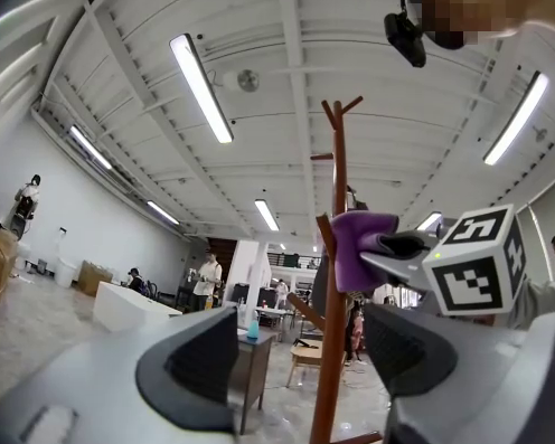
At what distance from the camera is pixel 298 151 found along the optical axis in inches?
83.43

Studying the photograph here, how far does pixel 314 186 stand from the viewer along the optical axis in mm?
2678

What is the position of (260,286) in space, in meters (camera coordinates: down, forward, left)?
(1.667, 4.200, 0.471)

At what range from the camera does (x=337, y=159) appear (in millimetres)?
370

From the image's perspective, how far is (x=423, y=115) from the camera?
1.189m

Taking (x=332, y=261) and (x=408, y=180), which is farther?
(x=408, y=180)

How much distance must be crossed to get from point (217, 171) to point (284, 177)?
1.160 metres

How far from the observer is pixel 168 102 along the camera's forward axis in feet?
5.639

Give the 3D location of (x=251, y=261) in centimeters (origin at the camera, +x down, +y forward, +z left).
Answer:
(112.3, 480.6, 76.9)

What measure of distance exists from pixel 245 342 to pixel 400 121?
244.2 centimetres

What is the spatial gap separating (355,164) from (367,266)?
2230mm

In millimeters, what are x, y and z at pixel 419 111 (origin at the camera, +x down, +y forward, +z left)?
(-1158, 1170, -1387)

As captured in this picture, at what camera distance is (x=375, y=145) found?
1.718 metres

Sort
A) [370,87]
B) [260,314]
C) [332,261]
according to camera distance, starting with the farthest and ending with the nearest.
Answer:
1. [260,314]
2. [370,87]
3. [332,261]

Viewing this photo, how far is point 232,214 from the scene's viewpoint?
3.823 meters

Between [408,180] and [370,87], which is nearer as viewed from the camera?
[370,87]

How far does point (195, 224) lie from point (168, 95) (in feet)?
11.803

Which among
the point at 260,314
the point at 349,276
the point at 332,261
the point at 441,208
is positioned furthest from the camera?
the point at 260,314

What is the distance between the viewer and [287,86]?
4.593 ft

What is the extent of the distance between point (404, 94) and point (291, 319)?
4706 mm

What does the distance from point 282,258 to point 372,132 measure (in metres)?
3.821

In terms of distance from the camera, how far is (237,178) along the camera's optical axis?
287.7cm

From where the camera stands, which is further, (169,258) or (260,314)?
(169,258)
